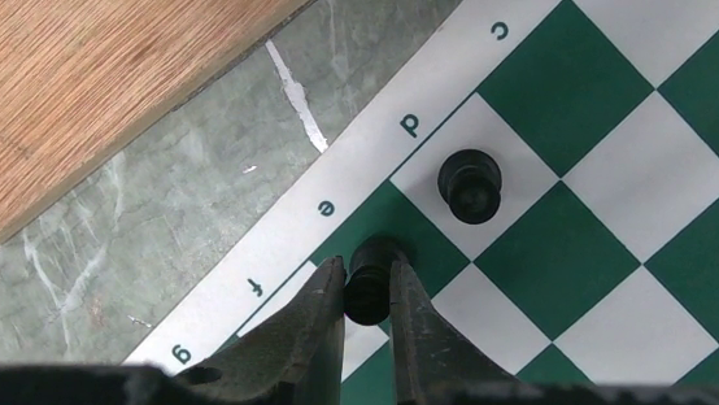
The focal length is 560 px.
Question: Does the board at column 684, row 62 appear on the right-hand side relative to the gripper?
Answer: yes

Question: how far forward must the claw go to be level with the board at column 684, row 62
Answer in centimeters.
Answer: about 5.3 cm

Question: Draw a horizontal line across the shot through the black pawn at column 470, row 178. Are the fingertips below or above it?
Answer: below

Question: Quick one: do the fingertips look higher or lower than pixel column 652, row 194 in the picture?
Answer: lower

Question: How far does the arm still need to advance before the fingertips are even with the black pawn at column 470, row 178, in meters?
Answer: about 0.016 m

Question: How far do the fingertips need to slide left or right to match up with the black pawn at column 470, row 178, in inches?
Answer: 1.0 in right

